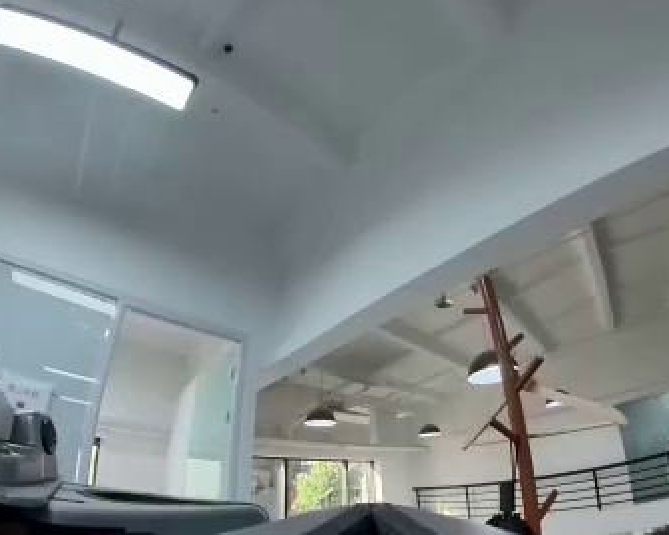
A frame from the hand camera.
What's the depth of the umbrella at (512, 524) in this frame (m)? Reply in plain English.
From the viewpoint of this photo, the umbrella at (512, 524) is 0.374 metres away.
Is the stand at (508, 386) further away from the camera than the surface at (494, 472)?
No
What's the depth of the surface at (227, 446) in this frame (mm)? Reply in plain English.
In this image, the depth of the surface at (227, 446) is roughly 1957 millimetres.
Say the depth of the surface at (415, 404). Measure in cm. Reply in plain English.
From the viewpoint of this photo, the surface at (415, 404) is 619.7 centimetres away.
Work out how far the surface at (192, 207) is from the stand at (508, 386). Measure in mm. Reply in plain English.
The distance of the surface at (192, 207) from the stand at (508, 386) is about 3093 millimetres.
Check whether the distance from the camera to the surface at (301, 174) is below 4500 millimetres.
Yes
